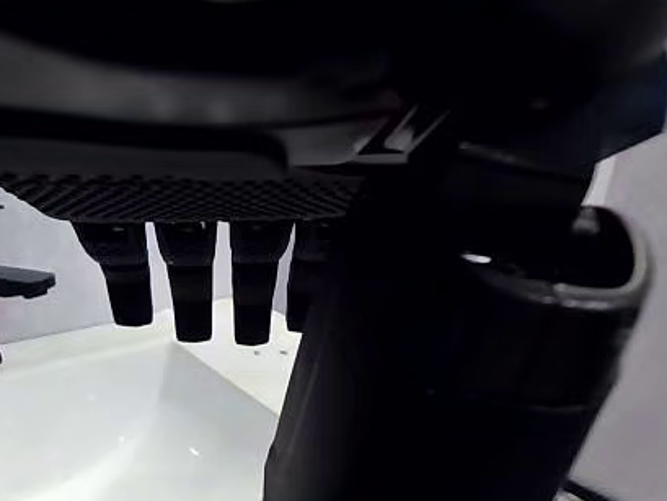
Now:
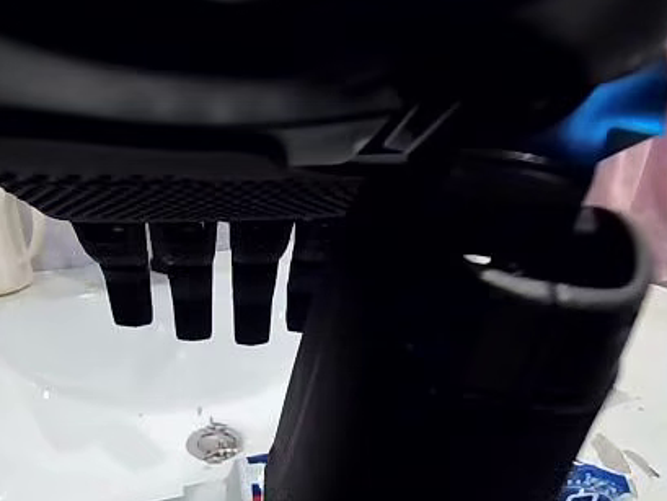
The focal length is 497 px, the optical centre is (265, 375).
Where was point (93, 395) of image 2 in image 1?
out of view
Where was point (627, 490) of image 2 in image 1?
out of view
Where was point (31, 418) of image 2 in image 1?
out of view
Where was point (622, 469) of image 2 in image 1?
out of view
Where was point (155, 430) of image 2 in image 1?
out of view
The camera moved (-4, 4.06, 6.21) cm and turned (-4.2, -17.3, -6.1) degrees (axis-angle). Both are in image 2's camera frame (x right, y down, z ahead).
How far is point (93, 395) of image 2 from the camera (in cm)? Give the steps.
Same point in image 1: out of view, so can't triangulate
Depth by eye ≈ 50.3 cm
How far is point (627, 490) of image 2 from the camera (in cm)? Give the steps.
Same point in image 1: out of view, so can't triangulate
Depth by eye ≈ 20.2 cm
